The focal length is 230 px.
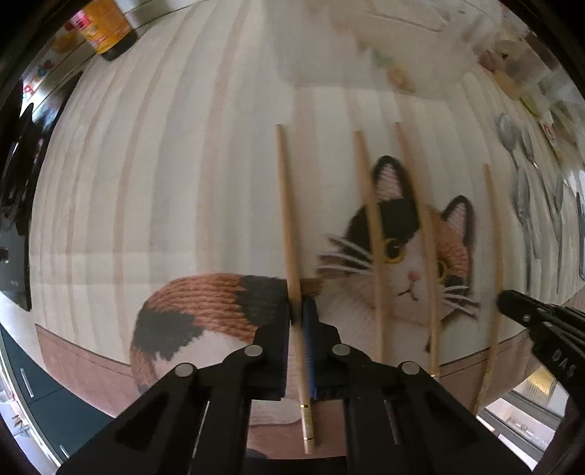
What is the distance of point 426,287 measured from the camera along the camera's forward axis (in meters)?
0.128

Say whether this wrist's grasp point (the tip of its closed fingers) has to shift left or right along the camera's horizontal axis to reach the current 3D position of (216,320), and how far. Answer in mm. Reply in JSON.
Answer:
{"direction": "left", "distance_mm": 48}

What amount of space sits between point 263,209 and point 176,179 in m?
0.068

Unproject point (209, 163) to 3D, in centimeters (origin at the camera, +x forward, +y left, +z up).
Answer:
(13.4, 5.7, 5.7)

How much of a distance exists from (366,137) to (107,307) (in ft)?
0.770

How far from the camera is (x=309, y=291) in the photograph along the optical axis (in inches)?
5.07

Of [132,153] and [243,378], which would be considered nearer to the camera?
[243,378]

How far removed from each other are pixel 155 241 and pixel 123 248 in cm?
3.4

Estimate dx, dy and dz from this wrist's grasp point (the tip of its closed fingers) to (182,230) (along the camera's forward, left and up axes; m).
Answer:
(0.001, 0.072, 0.046)

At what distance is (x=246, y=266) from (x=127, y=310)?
103mm

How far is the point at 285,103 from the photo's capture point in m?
0.137

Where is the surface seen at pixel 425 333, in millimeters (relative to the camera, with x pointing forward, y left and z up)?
(126, -89, -58)

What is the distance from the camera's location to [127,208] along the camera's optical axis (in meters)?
0.133

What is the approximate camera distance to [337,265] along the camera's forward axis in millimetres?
130

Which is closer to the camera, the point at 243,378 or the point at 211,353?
the point at 243,378

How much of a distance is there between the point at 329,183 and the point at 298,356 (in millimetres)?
108

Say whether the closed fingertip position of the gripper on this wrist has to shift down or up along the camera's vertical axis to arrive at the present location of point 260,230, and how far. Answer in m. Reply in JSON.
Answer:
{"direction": "up", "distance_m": 0.045}

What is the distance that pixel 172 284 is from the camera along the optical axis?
12.9 centimetres

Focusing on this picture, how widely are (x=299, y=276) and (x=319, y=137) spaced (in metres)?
0.091

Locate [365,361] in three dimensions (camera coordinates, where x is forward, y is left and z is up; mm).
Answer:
(72, -26, -42)

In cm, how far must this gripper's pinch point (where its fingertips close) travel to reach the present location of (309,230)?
4.6

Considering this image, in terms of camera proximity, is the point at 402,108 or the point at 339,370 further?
the point at 402,108

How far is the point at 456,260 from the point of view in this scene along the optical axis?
0.129m

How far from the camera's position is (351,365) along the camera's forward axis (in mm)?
70

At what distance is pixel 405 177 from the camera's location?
0.437 feet
